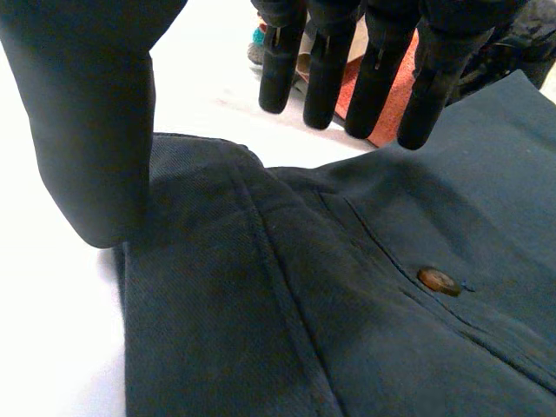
> What's the z-distance of pixel <380, 140> from the camera?
about 32.0 centimetres
